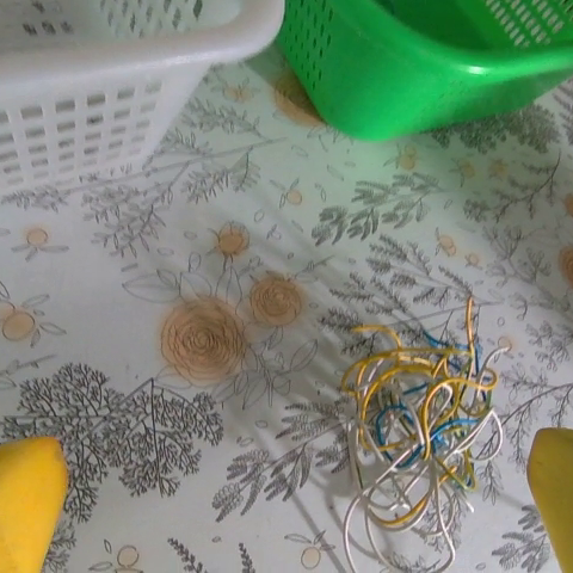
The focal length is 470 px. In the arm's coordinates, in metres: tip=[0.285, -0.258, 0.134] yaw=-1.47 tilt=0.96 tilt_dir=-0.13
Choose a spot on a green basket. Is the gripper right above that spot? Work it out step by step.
Green basket: pixel (414, 72)
Going straight down, the gripper lands at: (207, 492)
Error right in the image ≈ 0.072 m
Error up in the image ≈ 0.177 m
Image right, in the arm's axes = (cos(yaw), sin(yaw)) = (cos(-1.47), sin(-1.47)) = (0.101, -0.995)
Image up, in the arm's axes = (-sin(yaw), cos(yaw)) = (0.995, 0.101)
Move = error right * image right + error up * image up = 0.072 * (0.101, -0.995) + 0.177 * (0.995, 0.101) = (0.183, -0.054) m
New position = tip + move = (0.285, -0.258) + (0.183, -0.054) = (0.468, -0.312) m
Length of the move = sqrt(0.183^2 + (-0.054)^2) = 0.191 m
Lined up (within 0.02 m)? 0.191 >= 0.02, so no
